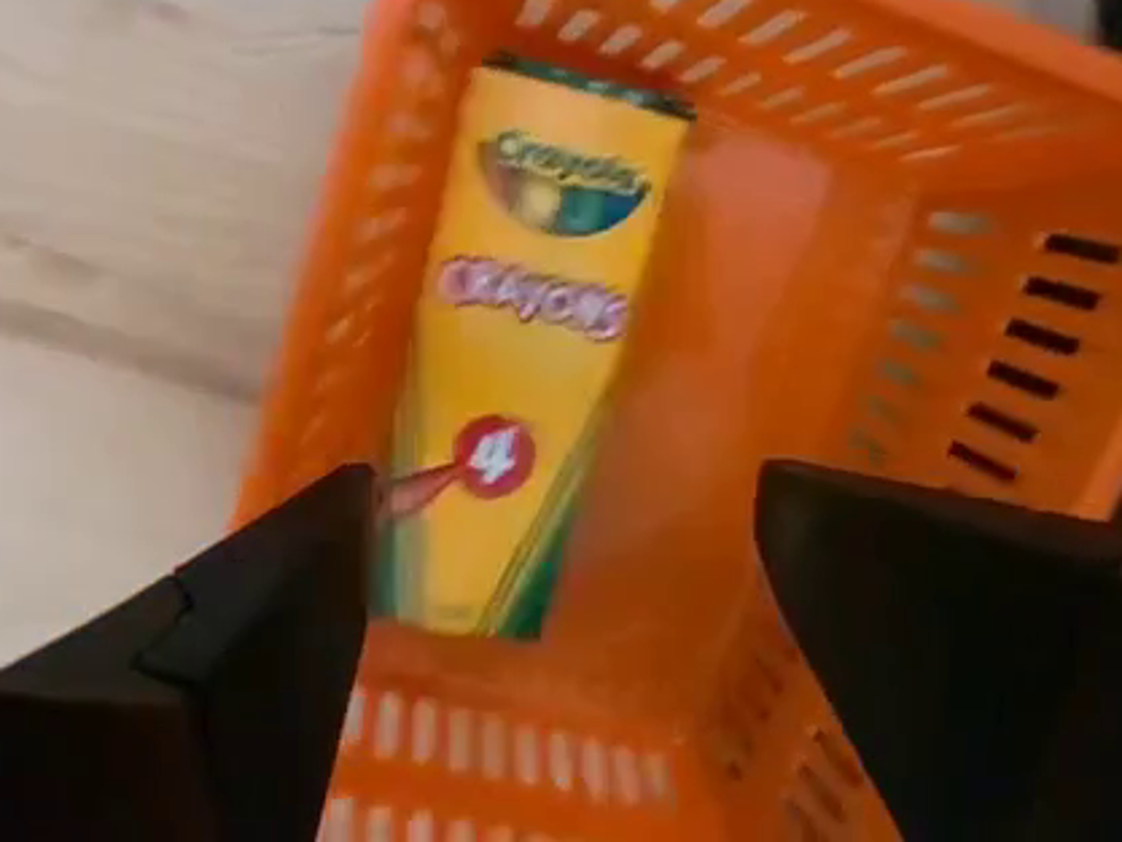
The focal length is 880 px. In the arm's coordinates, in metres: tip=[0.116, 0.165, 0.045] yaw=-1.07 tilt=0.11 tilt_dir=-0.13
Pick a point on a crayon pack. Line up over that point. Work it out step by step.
Crayon pack: pixel (526, 334)
Spot straight below the gripper: (546, 414)
Offset right in the image ~ -0.003 m
Offset up in the image ~ 0.013 m
Image right, in the arm's axes = (cos(yaw), sin(yaw)) = (cos(-1.07), sin(-1.07)) = (0.480, -0.877)
Image up, in the arm's axes = (-sin(yaw), cos(yaw)) = (0.877, 0.480)
Move = offset right * image right + offset up * image up = -0.003 * (0.480, -0.877) + 0.013 * (0.877, 0.480) = (0.010, 0.009) m
New position = tip + move = (0.116, 0.165) + (0.010, 0.009) = (0.126, 0.174) m
Distance to move = sqrt(0.010**2 + 0.009**2) = 0.013 m
Lined up already (within 0.02 m)? 0.013 < 0.02, so yes
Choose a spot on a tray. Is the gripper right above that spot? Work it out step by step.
Tray: pixel (902, 224)
Spot straight below the gripper: (546, 414)
Offset right in the image ~ 0.068 m
Offset up in the image ~ 0.028 m
Image right, in the arm's axes = (cos(yaw), sin(yaw)) = (cos(-1.07), sin(-1.07)) = (0.480, -0.877)
Image up, in the arm's axes = (-sin(yaw), cos(yaw)) = (0.877, 0.480)
Move = offset right * image right + offset up * image up = 0.068 * (0.480, -0.877) + 0.028 * (0.877, 0.480) = (0.057, -0.046) m
New position = tip + move = (0.116, 0.165) + (0.057, -0.046) = (0.173, 0.119) m
Distance to move = sqrt(0.057**2 + (-0.046)**2) = 0.073 m
Lined up (within 0.02 m)? 0.073 >= 0.02, so no
